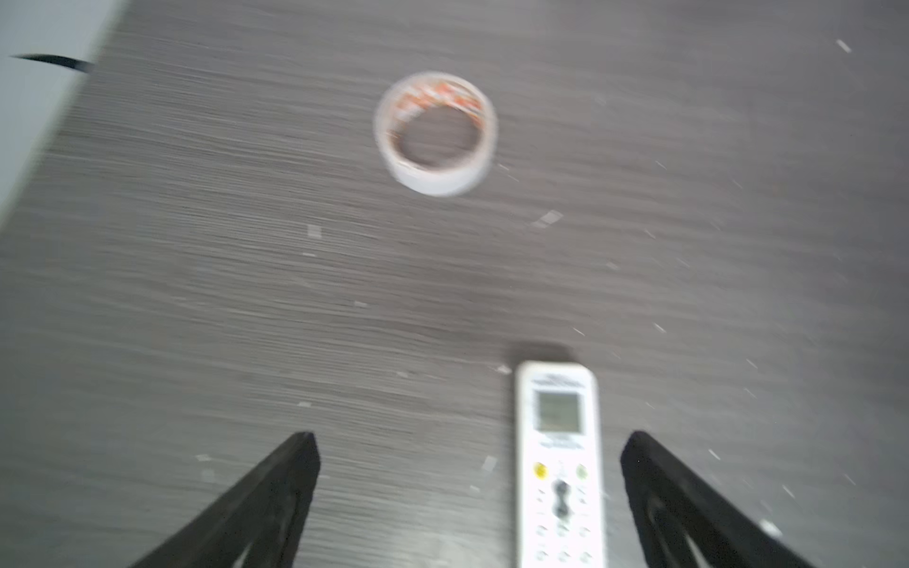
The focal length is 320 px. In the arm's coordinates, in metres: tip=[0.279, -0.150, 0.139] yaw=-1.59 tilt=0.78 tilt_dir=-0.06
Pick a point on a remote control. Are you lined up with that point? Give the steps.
Remote control: pixel (560, 501)
Where the gripper would land, going straight down: (455, 412)
Error right in the image ≈ 0.063 m
Error up in the image ≈ -0.046 m
Image right, in the arm's axes = (cos(yaw), sin(yaw)) = (cos(-1.59), sin(-1.59)) = (-0.019, -1.000)
Image up, in the arm's axes = (-sin(yaw), cos(yaw)) = (1.000, -0.019)
Move = error right × image right + error up × image up = 0.063 × (-0.019, -1.000) + (-0.046) × (1.000, -0.019) = (-0.047, -0.062) m
New position = tip + move = (0.279, -0.150) + (-0.047, -0.062) = (0.232, -0.212) m
Distance to move = √((-0.047)² + (-0.062)²) = 0.078 m
Lined up (within 0.02 m)? 0.078 ≥ 0.02, so no
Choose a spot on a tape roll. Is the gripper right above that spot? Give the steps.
Tape roll: pixel (431, 89)
Where the gripper would land, going straight down: (455, 412)
Error right in the image ≈ -0.022 m
Error up in the image ≈ 0.240 m
Image right, in the arm's axes = (cos(yaw), sin(yaw)) = (cos(-1.59), sin(-1.59)) = (-0.019, -1.000)
Image up, in the arm's axes = (-sin(yaw), cos(yaw)) = (1.000, -0.019)
Move = error right × image right + error up × image up = -0.022 × (-0.019, -1.000) + 0.240 × (1.000, -0.019) = (0.240, 0.017) m
New position = tip + move = (0.279, -0.150) + (0.240, 0.017) = (0.519, -0.133) m
Distance to move = √(0.240² + 0.017²) = 0.241 m
Lined up (within 0.02 m)? 0.241 ≥ 0.02, so no
